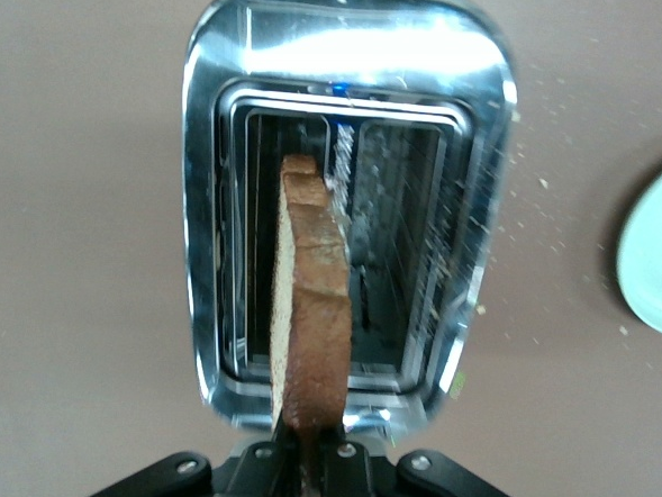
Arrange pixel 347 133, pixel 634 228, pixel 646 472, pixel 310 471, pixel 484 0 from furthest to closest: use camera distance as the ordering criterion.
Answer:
1. pixel 646 472
2. pixel 634 228
3. pixel 484 0
4. pixel 347 133
5. pixel 310 471

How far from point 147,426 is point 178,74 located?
15.15 inches

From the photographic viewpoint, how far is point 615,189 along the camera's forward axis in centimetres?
38.1

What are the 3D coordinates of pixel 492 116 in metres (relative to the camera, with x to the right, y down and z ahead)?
(0.071, -0.058, 0.190)

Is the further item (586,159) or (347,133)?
(586,159)

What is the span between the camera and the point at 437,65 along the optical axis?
18.0 centimetres

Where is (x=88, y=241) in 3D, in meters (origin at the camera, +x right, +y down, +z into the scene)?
(-0.231, -0.007, 0.417)

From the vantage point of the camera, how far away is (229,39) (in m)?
0.18

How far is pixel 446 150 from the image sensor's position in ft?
0.65

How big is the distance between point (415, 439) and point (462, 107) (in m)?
0.42

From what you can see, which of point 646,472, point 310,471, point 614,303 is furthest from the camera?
point 646,472

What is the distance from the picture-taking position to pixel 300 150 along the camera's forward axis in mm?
207

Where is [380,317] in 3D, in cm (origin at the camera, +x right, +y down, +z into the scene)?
(2.9, 4.0, 25.2)

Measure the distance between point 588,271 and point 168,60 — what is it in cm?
42.2

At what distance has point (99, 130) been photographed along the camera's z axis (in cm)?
37.9

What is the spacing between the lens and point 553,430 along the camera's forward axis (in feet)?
1.59

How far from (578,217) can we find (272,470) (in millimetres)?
381

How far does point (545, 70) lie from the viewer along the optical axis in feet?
1.14

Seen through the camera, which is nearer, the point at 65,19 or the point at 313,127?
the point at 313,127

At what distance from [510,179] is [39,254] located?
44.8cm

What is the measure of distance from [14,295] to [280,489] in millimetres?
450

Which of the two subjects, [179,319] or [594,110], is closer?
[594,110]

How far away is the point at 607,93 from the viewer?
1.157 ft
